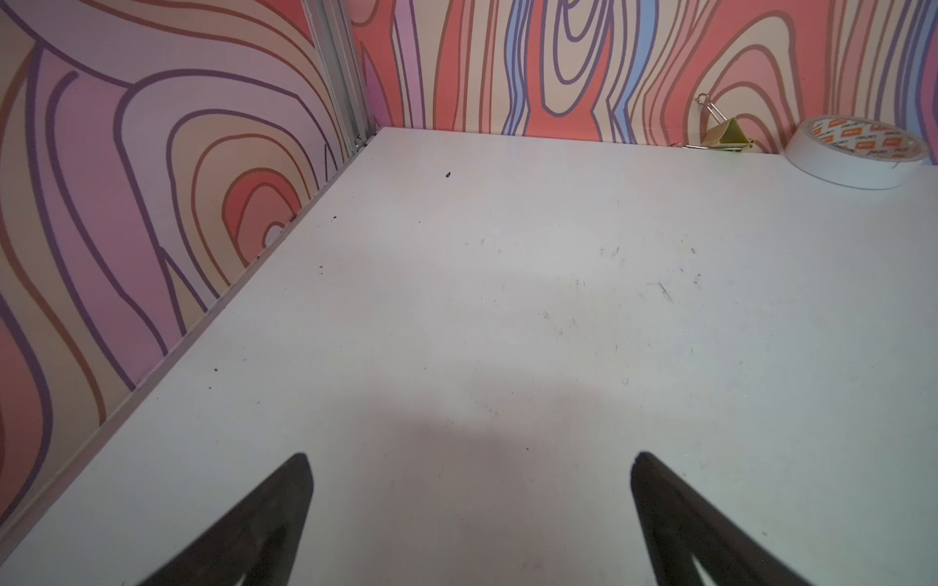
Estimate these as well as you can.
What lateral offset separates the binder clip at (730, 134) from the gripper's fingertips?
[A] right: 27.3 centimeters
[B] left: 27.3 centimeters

A

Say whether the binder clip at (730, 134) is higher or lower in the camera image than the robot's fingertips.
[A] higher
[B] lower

A

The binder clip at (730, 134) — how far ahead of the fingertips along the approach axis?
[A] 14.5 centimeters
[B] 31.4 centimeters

B

